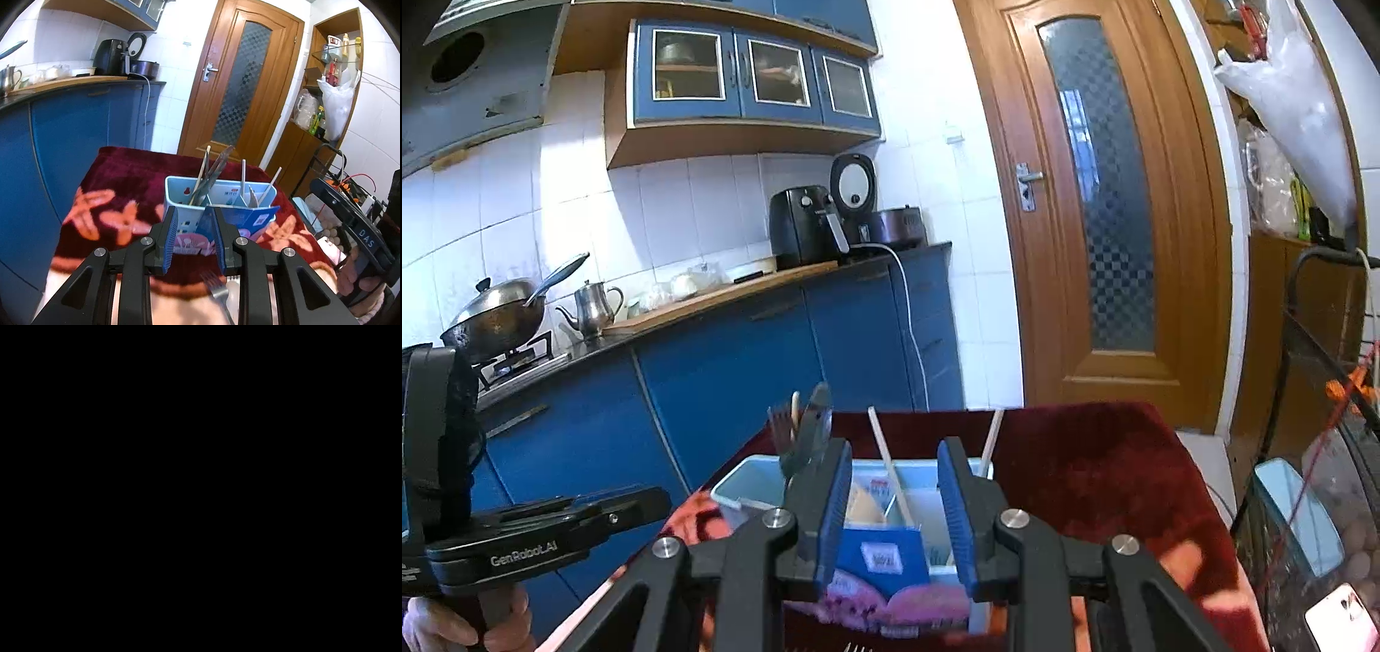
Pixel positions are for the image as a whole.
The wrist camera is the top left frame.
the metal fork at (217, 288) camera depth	17 cm.
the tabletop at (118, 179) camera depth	33 cm.
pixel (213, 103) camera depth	135 cm.
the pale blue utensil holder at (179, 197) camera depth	24 cm.
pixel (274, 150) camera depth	138 cm.
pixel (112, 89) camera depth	65 cm.
